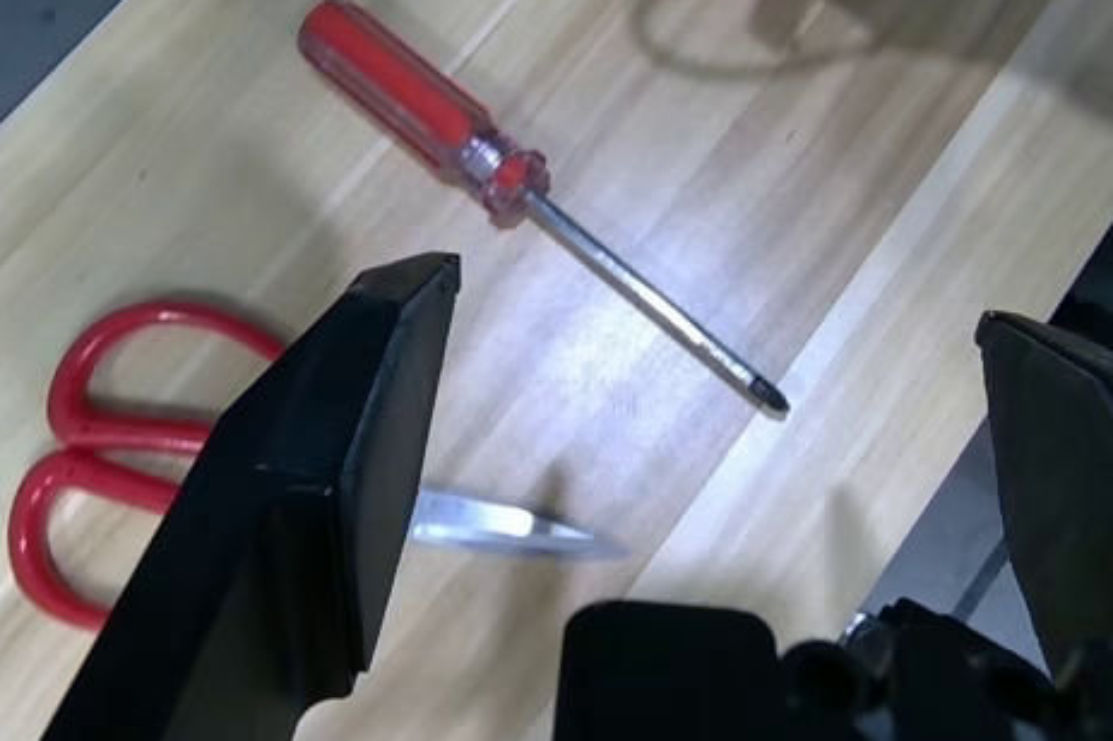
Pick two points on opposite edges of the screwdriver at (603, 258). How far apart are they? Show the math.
Real span ≈ 18.4 cm
Edge pixels: (308, 13), (785, 410)
Span in pixels = sqrt((785 - 308)^2 + (410 - 13)^2) = 621 px
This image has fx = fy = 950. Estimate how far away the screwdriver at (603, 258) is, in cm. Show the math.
Distance = focal length * real span / span in pixels = 950 * 18.4 / 621 = 28.1 cm
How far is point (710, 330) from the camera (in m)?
0.275
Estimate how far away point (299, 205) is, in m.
0.296
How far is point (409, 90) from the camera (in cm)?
27.9
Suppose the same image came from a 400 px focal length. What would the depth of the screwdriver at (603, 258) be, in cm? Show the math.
Distance = focal length * real span / span in pixels = 400 * 18.4 / 621 = 11.9 cm
